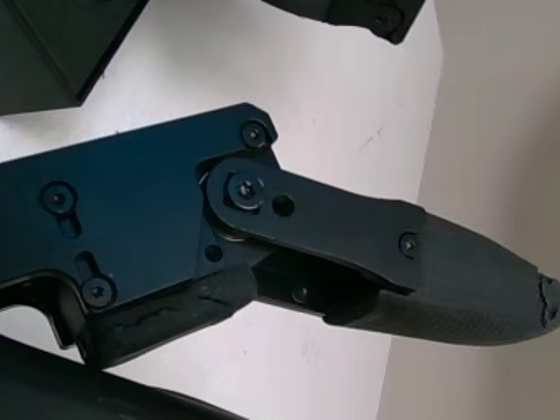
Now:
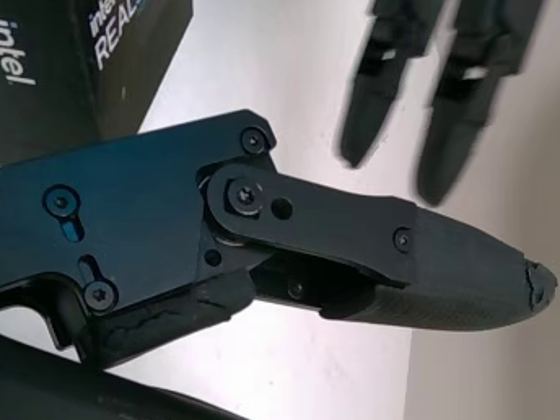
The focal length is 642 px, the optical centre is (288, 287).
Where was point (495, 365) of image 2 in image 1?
[476, 361]
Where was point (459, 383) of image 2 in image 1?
[440, 376]
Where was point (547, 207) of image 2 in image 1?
[540, 210]
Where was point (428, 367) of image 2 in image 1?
[411, 358]
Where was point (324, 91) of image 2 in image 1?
[324, 81]
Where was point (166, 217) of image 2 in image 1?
on the gripper
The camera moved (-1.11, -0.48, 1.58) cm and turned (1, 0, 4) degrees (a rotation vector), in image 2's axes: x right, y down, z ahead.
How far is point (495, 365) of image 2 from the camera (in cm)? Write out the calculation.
Match in image 1: (476, 361)
Lens distortion: small
With the camera's turn undone = (476, 361) rotated by (-1, 0, -4) degrees = (481, 359)
Parallax in x = 481 - 495 = -14 px
Pixels from centre = 481 - 288 = 193 px
Depth = (focal length * move right - pixels from centre * move ahead) / parallax = (642 * (-1.11) - 193 * 1.58) / (-14) = (-712.62 - 304.94) / (-14) = -1017.56 / (-14) = 72.7 cm
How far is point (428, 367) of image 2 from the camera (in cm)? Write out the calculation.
Match in image 1: (411, 358)
Lens distortion: small
With the camera's turn undone = (411, 358) rotated by (-1, 0, -4) degrees = (416, 361)
Parallax in x = 416 - 428 = -12 px
Pixels from centre = 416 - 288 = 128 px
Depth = (focal length * move right - pixels from centre * move ahead) / parallax = (642 * (-1.11) - 128 * 1.58) / (-12) = (-712.62 - 202.24) / (-12) = -914.86 / (-12) = 76.2 cm
